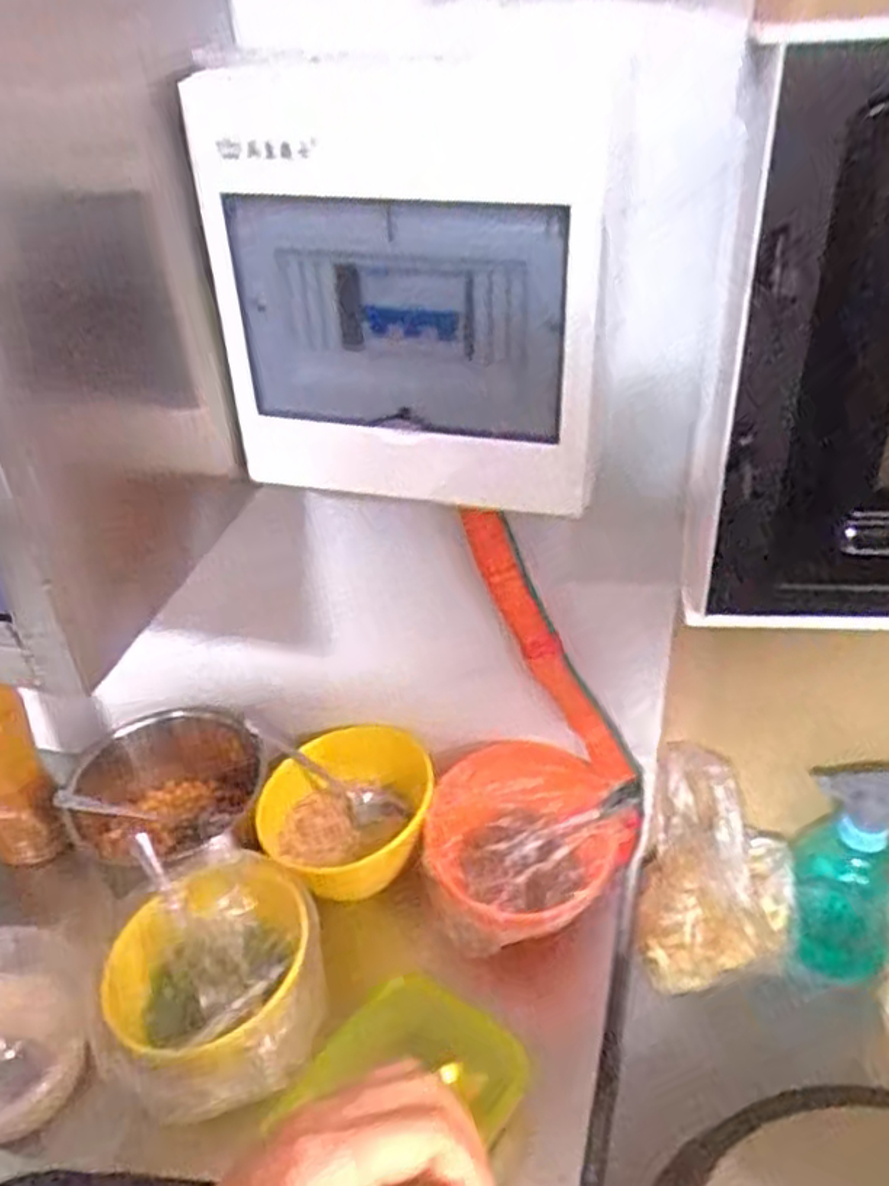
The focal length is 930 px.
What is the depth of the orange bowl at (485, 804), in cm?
71.1
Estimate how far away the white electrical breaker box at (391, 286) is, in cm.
47.5
